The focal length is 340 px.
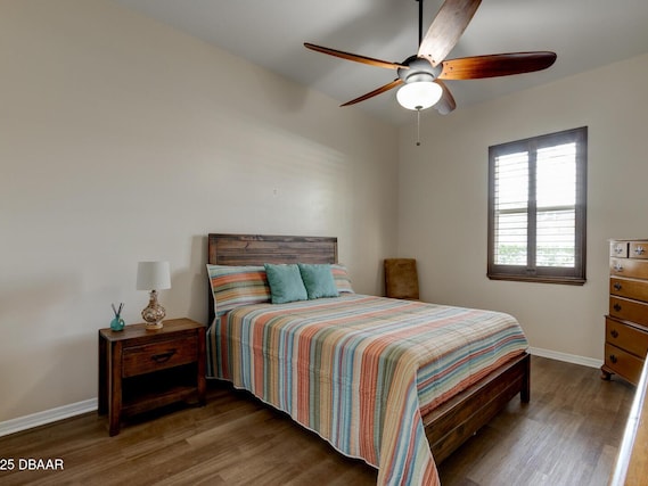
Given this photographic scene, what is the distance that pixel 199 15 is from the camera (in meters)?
2.71

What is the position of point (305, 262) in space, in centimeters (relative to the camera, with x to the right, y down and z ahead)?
(-19, 21, 374)

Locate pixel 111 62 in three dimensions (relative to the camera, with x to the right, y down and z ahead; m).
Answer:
(-1.55, -1.32, 2.59)

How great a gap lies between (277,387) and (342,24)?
2.74 metres

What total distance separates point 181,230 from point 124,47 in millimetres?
1426

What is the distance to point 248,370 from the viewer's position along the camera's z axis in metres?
2.53

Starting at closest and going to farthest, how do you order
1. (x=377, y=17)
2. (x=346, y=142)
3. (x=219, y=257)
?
1. (x=377, y=17)
2. (x=219, y=257)
3. (x=346, y=142)

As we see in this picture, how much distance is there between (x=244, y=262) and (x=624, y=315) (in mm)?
3296

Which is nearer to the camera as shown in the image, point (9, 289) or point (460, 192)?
point (9, 289)

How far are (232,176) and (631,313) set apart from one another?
3.58 meters

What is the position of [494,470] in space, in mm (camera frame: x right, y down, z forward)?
(892, 1187, 1762)

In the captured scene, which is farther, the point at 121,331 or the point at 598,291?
the point at 598,291

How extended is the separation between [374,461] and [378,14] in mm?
2925

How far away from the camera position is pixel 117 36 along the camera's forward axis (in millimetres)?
2613

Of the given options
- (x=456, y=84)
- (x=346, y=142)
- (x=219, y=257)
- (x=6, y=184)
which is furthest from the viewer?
(x=346, y=142)

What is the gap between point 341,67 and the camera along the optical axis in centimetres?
340

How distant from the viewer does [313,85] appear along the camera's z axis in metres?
3.82

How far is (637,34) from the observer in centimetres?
272

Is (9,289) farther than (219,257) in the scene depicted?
No

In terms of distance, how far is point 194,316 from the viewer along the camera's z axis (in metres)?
3.03

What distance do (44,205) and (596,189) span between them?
4.58m

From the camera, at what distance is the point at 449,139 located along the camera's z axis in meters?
4.37

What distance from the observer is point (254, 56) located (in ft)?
10.7
